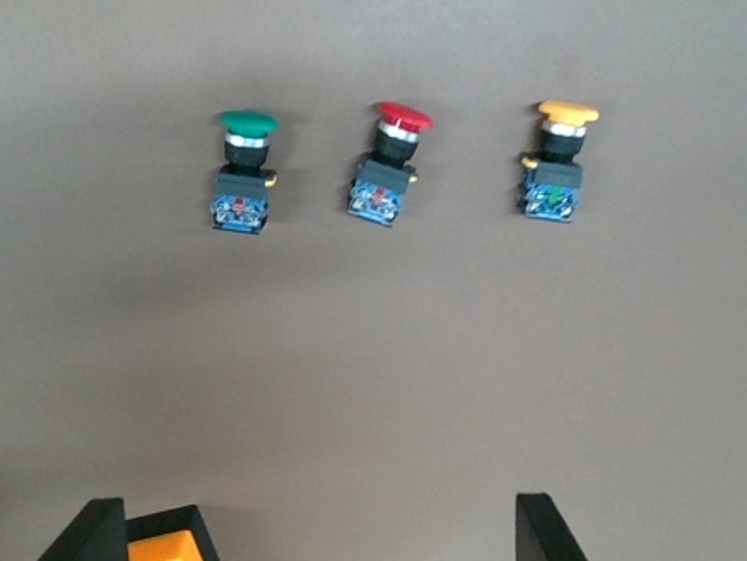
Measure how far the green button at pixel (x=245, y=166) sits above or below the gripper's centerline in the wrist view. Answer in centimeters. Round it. Up 9 centimeters
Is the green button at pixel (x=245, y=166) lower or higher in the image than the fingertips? Higher
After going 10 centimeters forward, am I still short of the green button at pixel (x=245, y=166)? Yes
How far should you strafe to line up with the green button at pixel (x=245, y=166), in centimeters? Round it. Left 7 centimeters
